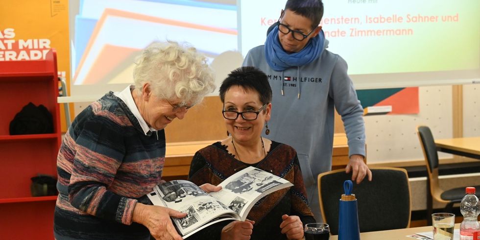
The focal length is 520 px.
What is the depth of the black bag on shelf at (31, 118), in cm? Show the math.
Endpoints: (9, 122), (54, 122)
Physical size ≈ 30.9 cm
Size in pixels = 54 - 9 = 45 px
Depth = focal length · physical size / size in pixels = 520 · 30.9 / 45 = 357.1 cm
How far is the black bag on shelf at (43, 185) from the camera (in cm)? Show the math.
Endpoints: (30, 186), (56, 186)
Physical size ≈ 18.7 cm
Size in pixels = 56 - 30 = 26 px
Depth = focal length · physical size / size in pixels = 520 · 18.7 / 26 = 374.0 cm
